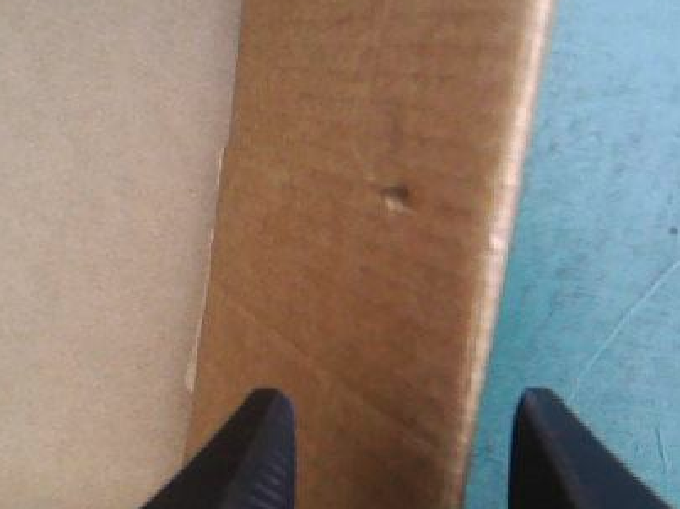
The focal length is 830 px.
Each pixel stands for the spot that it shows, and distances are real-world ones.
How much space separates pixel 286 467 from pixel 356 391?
0.022 m

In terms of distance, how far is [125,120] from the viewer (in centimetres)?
21.6

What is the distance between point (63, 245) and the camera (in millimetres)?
221

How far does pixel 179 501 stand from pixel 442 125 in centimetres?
5.7

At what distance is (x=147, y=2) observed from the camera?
8.35 inches

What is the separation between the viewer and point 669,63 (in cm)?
20.1

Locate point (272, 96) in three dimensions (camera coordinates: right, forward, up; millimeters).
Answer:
(-14, 179, 34)

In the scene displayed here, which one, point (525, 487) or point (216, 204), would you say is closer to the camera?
point (525, 487)

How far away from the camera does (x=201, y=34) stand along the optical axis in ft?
0.694

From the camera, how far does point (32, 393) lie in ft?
0.745

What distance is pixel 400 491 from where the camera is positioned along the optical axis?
0.116 meters

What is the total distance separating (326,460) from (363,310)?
0.091ft

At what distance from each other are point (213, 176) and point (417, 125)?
10.7 cm

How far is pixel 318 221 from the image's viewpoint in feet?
0.491

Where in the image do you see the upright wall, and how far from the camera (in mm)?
[375, 169], 129 mm

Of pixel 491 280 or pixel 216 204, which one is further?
pixel 216 204

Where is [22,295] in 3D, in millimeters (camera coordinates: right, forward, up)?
(-82, 224, -11)

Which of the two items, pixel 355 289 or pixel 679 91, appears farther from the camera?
pixel 679 91
